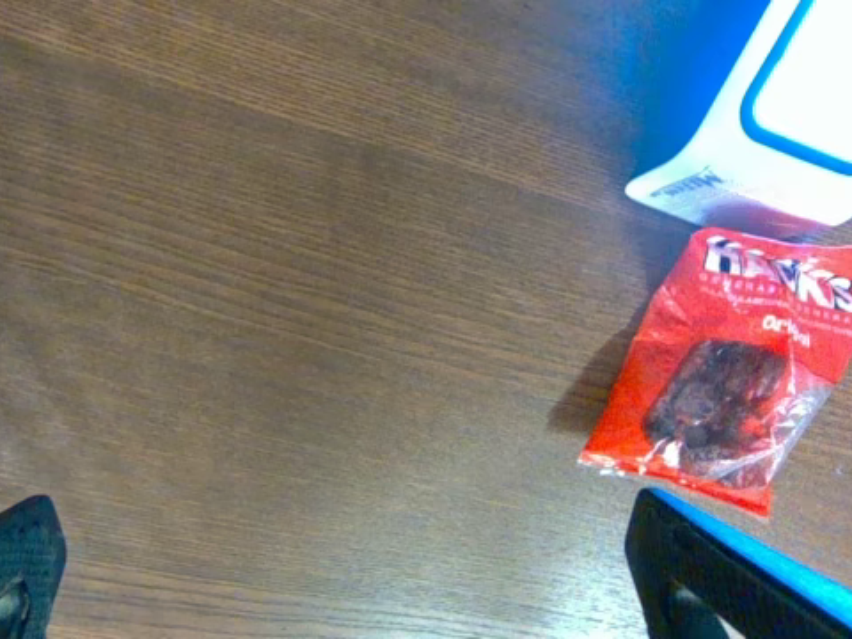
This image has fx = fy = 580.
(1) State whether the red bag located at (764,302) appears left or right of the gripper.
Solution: Right, I think.
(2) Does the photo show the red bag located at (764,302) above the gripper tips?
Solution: Yes.
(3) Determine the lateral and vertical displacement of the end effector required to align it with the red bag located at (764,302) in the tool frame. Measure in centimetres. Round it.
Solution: The gripper should go 20 cm to the right and 4 cm down.
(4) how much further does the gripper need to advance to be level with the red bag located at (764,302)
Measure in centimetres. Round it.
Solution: Approx. 18 cm.
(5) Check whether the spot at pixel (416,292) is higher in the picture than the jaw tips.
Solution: Yes.
